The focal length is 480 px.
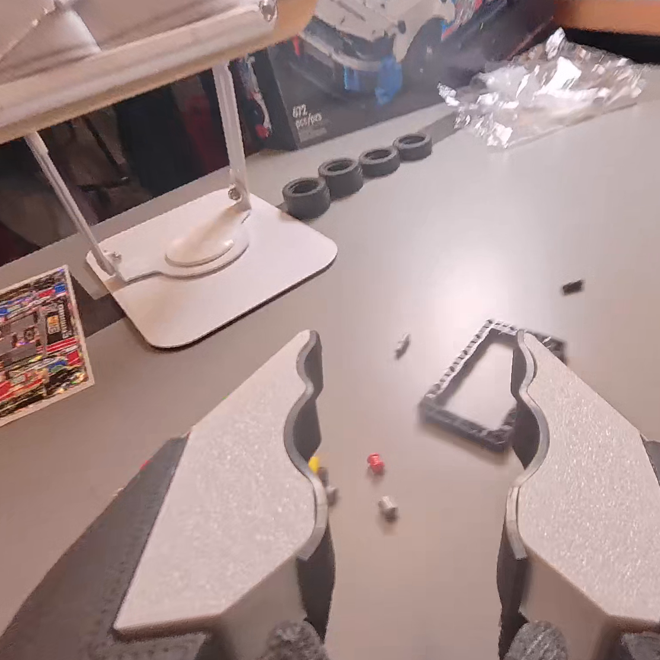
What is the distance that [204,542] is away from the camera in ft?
0.242

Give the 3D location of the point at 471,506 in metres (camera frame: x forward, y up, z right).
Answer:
(0.219, -0.087, 0.071)

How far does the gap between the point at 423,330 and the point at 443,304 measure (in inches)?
1.18

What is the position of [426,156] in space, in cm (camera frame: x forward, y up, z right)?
(53.3, 18.5, 11.3)

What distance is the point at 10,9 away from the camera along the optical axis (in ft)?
0.998

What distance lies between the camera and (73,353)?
0.408 metres

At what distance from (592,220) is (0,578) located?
0.450 m

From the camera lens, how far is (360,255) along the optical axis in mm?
416

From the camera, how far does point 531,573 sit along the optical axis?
6.2 centimetres

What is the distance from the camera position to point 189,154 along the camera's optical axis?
2092mm

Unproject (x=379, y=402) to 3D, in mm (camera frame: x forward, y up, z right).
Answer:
(287, -46, 33)

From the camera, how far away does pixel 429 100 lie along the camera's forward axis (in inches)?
25.21

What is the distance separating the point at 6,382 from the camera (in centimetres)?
40.0

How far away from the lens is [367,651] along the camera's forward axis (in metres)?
0.185
